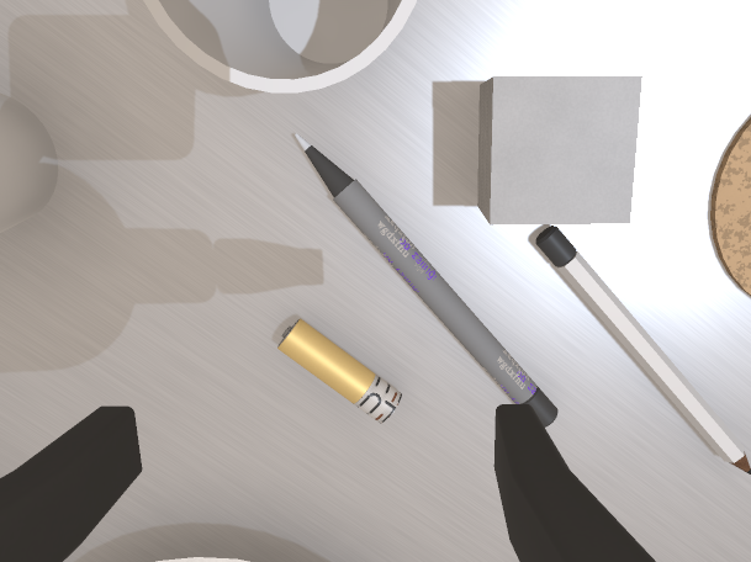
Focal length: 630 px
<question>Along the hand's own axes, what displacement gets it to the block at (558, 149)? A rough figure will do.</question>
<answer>right by 58 millimetres, up by 46 millimetres, forward by 94 millimetres</answer>
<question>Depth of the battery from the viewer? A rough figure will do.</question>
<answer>237 millimetres</answer>
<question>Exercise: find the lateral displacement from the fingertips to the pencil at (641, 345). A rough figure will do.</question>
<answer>right by 101 millimetres</answer>
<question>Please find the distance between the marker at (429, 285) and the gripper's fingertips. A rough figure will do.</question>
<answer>127 millimetres</answer>
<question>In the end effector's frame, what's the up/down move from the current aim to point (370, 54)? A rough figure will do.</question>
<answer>up by 68 millimetres</answer>
